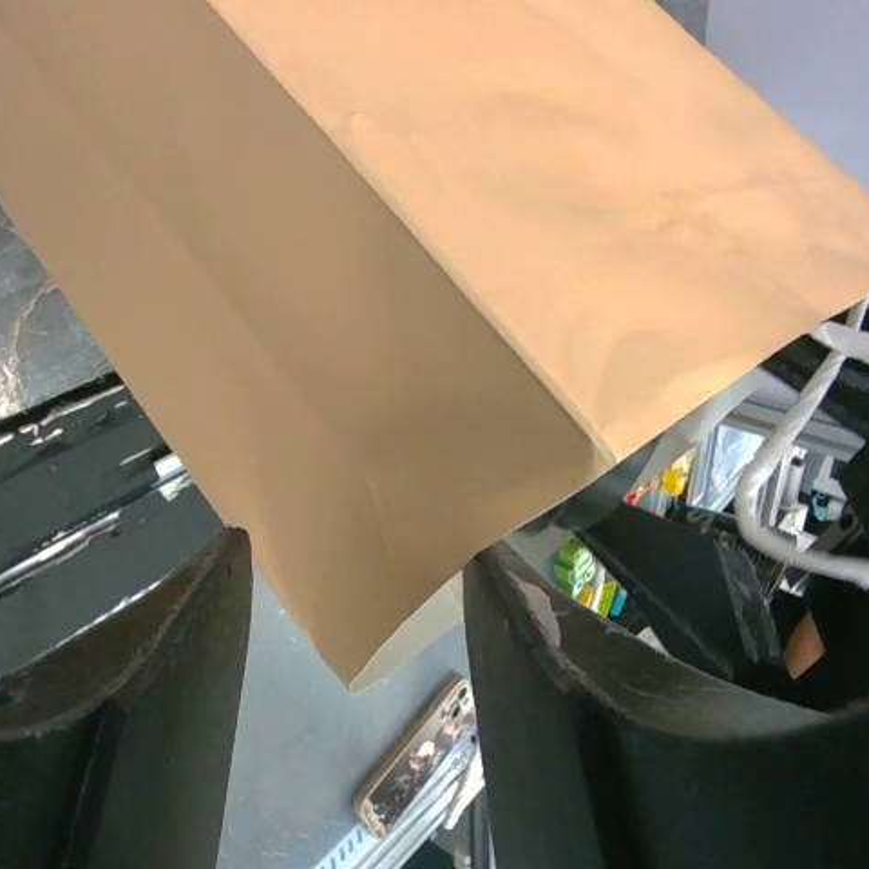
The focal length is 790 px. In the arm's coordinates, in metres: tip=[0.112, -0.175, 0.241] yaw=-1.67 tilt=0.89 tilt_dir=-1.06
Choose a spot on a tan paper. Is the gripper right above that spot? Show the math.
Tan paper: at (433, 230)
Going straight down, the gripper lands at: (353, 534)
Gap right in the picture ≈ 0.010 m
Gap up in the picture ≈ 0.056 m
Picture right, in the arm's axes = (cos(yaw), sin(yaw)) = (cos(-1.67), sin(-1.67)) = (-0.099, -0.995)
Picture up, in the arm's axes = (-sin(yaw), cos(yaw)) = (0.995, -0.099)
Move = gap right · picture right + gap up · picture up = 0.010 · (-0.099, -0.995) + 0.056 · (0.995, -0.099) = (0.055, -0.015) m
Target = tip + move = (0.112, -0.175) + (0.055, -0.015) = (0.167, -0.190) m
Distance to move = √(0.055² + (-0.015)²) = 0.057 m
Lined up (within 0.02 m)? 0.057 ≥ 0.02, so no
